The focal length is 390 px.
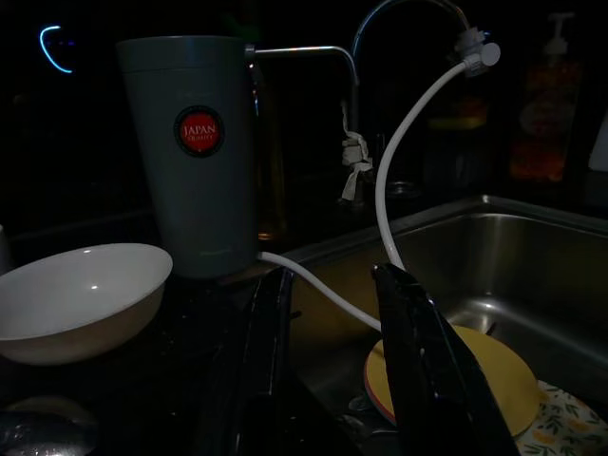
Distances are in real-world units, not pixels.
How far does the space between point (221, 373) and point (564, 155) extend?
0.809m

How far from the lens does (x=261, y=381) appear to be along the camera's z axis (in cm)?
6.8

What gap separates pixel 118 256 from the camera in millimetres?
394

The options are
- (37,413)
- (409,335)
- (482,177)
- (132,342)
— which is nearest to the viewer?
(409,335)

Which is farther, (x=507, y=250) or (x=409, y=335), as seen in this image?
(x=507, y=250)

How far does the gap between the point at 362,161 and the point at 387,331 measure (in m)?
0.515

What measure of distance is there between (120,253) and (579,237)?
64.2cm

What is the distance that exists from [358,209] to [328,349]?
22.4 centimetres

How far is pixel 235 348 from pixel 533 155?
2.563ft

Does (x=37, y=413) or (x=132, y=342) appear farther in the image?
(x=132, y=342)

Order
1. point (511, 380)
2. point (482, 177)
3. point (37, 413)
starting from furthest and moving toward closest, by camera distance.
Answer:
point (482, 177)
point (511, 380)
point (37, 413)

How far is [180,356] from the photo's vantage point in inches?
11.96

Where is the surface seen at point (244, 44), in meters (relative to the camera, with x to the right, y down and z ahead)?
(-0.062, -0.184, 0.386)

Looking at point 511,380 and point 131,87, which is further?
point 511,380

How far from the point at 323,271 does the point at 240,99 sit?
25.7cm

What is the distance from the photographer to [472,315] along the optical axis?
69.0 centimetres

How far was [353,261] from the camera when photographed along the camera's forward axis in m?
0.562

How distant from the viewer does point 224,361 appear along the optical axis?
0.071m

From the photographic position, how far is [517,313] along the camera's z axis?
67.0 cm

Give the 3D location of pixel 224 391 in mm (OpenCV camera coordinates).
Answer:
(-14, 28, 66)

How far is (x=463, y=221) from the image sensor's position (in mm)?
655

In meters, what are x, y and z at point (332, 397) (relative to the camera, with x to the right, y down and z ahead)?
(0.038, 0.242, 0.544)

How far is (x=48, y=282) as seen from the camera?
35.9 centimetres
